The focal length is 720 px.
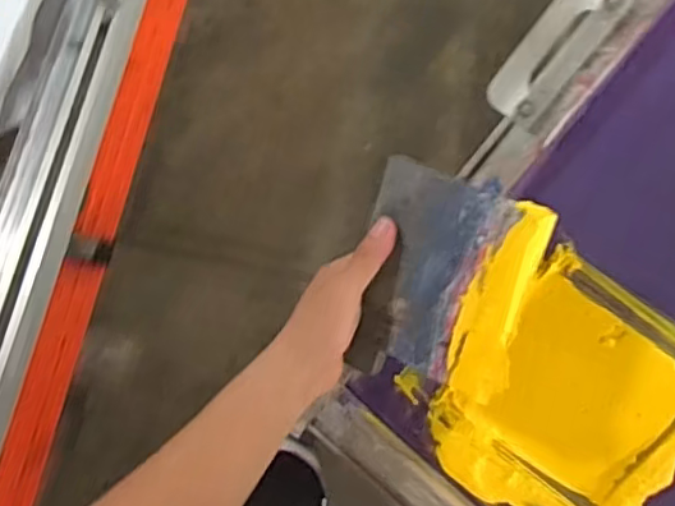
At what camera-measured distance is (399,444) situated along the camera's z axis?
637 mm

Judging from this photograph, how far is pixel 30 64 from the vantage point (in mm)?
861

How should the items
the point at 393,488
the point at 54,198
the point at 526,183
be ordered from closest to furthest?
1. the point at 526,183
2. the point at 393,488
3. the point at 54,198

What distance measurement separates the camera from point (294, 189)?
1.675 metres

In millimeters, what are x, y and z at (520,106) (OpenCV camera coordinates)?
(140, -113, 547)

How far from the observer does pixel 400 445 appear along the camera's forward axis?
637mm

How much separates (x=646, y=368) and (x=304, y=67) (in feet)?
4.283

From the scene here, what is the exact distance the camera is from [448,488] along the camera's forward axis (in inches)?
25.15

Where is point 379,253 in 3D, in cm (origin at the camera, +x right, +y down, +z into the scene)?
(3.0, -0.1, 53.3)

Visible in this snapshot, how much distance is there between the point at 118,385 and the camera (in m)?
1.516

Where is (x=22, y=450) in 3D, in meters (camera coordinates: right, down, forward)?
(-0.464, 0.288, 1.060)

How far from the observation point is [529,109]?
1.804ft

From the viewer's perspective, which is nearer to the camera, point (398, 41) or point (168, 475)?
point (168, 475)

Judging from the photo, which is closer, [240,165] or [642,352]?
[642,352]

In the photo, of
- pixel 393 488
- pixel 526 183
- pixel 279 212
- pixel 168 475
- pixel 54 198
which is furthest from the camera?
pixel 279 212

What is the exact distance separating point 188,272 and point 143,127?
0.474 meters

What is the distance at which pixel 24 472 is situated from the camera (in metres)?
1.058

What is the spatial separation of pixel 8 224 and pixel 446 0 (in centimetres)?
136.3

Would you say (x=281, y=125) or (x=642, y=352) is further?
(x=281, y=125)

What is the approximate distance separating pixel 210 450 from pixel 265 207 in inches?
46.38

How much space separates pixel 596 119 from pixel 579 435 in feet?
0.841

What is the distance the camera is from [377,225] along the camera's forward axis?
53.6 centimetres

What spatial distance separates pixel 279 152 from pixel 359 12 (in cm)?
43.0
